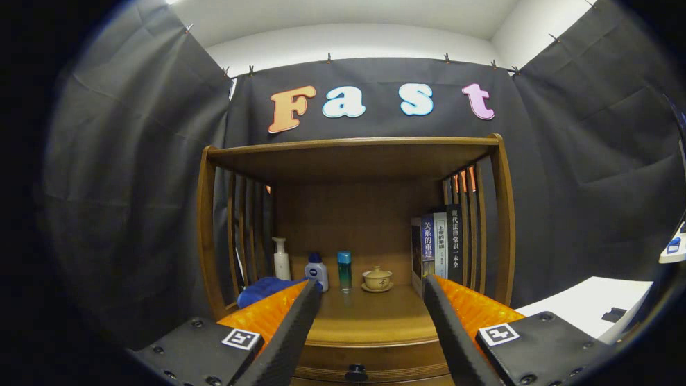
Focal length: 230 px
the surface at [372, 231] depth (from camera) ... 0.689 m
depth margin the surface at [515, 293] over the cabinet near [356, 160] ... 0.386 m
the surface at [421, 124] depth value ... 1.134 m
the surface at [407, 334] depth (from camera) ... 0.329 m
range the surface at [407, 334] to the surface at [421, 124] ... 1.131 m
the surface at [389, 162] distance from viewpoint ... 0.468 m
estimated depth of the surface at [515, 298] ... 0.839 m
